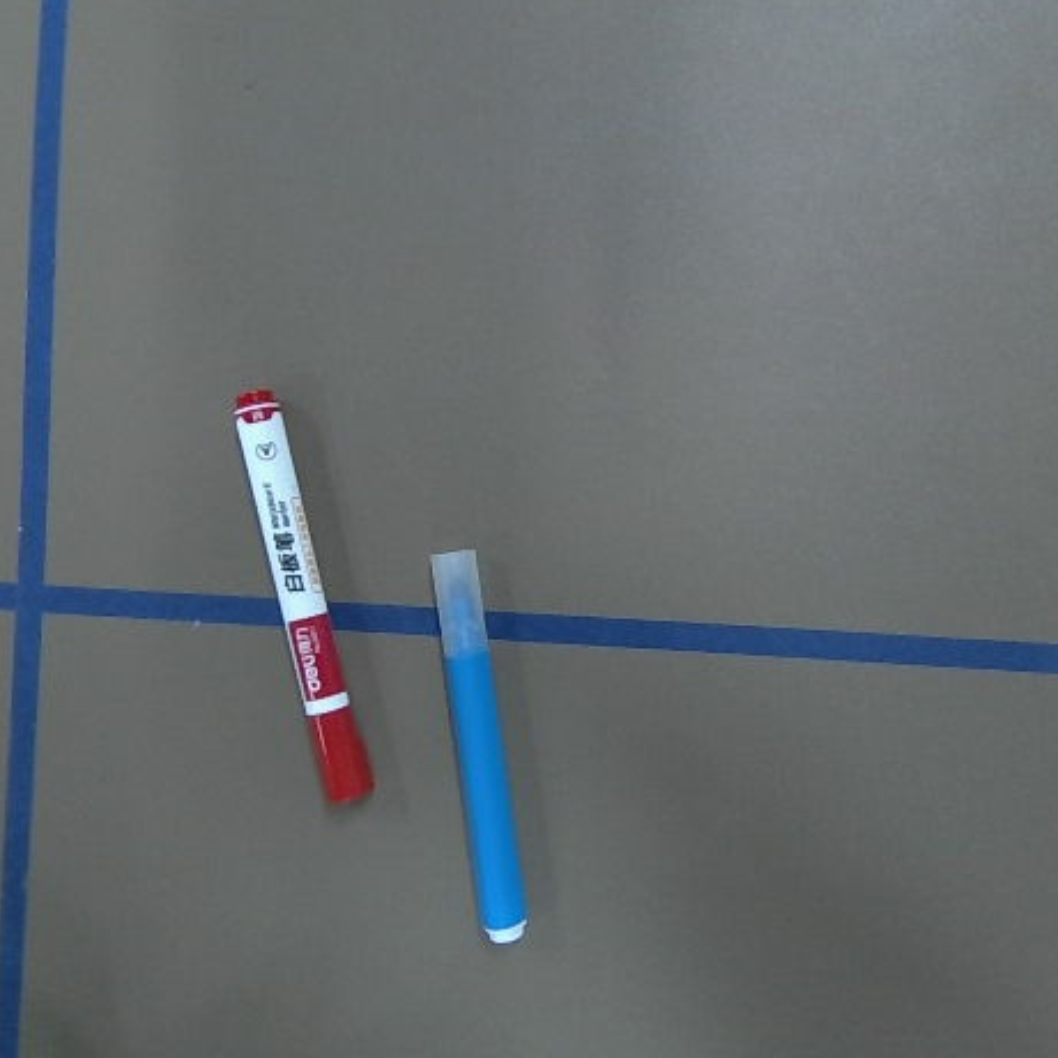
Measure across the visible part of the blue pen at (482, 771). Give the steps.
Real size ≈ 13.1 cm
Opposite edges: (453, 554), (506, 941)
Size in the image = √((506 - 453)² + (941 - 554)²) = 391 px
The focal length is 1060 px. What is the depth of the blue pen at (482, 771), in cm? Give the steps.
Distance from the camera = focal length × real size / size in the image = 1060 × 13.1 / 391 = 35.5 cm
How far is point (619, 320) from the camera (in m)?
0.37
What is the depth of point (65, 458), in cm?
38.3
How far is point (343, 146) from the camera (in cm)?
37.6
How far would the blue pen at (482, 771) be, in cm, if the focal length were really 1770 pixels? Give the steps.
Distance from the camera = focal length × real size / size in the image = 1770 × 13.1 / 391 = 59.3 cm
